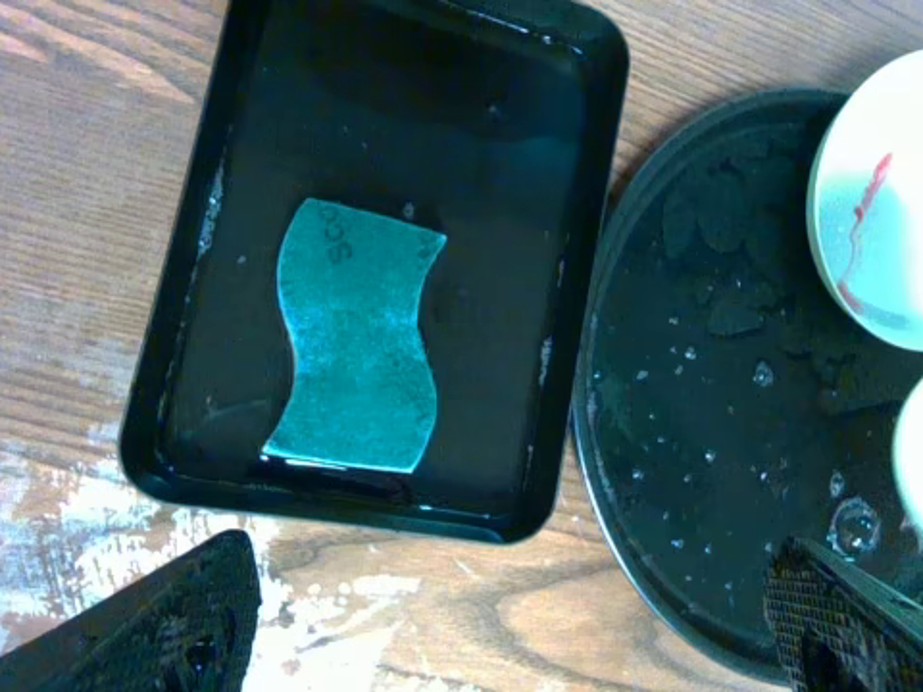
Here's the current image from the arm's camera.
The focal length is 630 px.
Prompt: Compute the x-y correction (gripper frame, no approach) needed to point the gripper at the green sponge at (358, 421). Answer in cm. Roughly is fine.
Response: 7 to the left, 9 down

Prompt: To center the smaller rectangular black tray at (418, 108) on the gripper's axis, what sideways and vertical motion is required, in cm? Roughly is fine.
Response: 5 to the left, 4 up

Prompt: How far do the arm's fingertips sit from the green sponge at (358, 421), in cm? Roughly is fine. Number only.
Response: 21

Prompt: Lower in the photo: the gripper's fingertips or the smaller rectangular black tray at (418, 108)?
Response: the gripper's fingertips

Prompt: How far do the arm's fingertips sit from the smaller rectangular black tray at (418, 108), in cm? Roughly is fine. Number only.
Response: 28

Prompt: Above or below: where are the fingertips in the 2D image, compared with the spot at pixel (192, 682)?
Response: above

